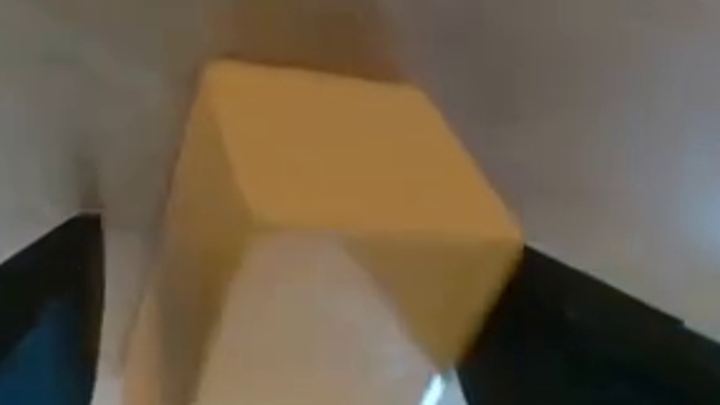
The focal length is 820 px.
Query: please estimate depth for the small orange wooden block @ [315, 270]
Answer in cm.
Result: 8.2 centimeters.
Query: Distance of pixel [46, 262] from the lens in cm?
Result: 8.4 centimeters.
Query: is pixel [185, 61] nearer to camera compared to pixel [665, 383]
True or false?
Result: False.
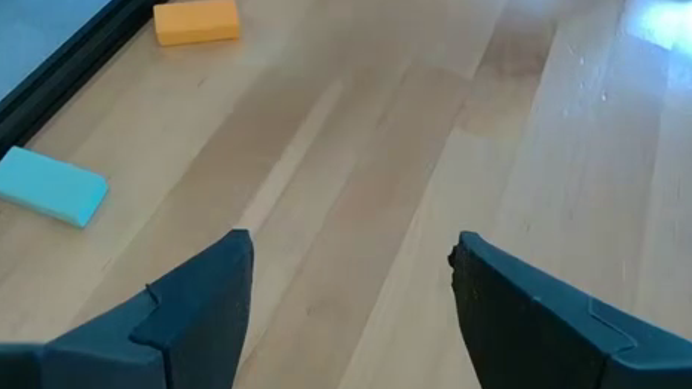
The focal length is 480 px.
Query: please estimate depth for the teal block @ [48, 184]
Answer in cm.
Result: 26.7 centimeters.
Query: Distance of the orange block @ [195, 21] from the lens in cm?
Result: 34.4 centimeters.
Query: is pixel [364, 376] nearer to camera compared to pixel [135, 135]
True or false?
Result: True.
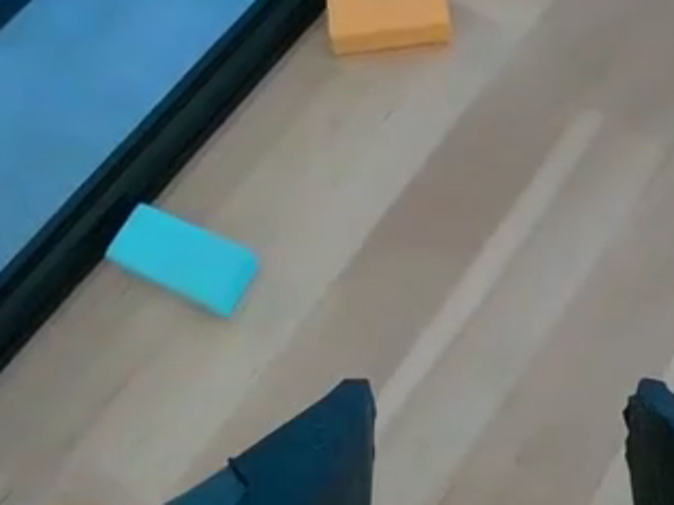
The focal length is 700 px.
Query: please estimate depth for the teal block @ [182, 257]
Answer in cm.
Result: 32.0 centimeters.
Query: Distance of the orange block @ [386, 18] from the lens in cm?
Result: 35.9 centimeters.
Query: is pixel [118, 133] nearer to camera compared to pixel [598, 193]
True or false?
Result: False.
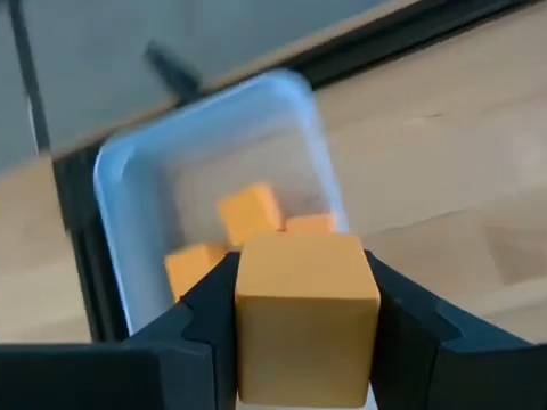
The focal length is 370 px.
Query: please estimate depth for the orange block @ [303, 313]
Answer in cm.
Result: 7.3 centimeters.
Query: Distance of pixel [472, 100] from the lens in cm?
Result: 22.0 centimeters.
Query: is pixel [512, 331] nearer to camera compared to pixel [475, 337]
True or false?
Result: False.
